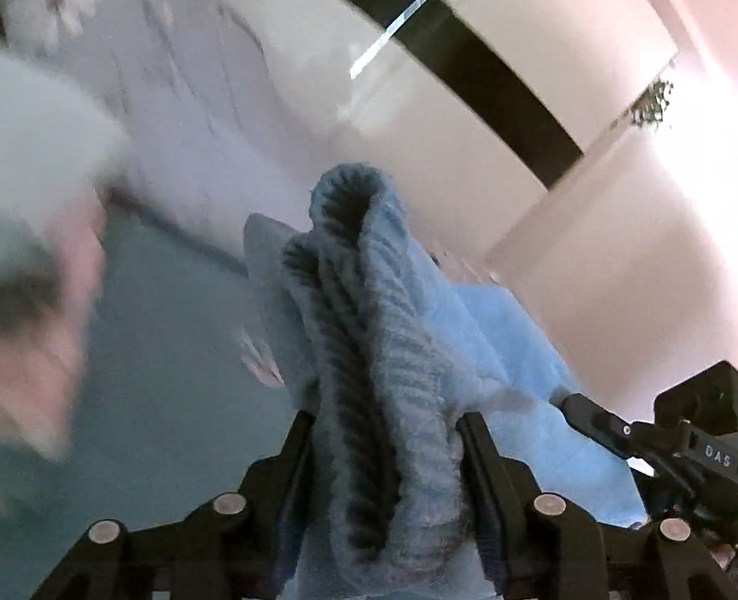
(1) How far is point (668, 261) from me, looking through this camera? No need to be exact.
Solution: 2373 mm
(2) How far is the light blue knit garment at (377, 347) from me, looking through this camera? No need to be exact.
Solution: 113 mm
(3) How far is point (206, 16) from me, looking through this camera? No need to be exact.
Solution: 971 mm
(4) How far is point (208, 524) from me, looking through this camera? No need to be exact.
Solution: 71 mm
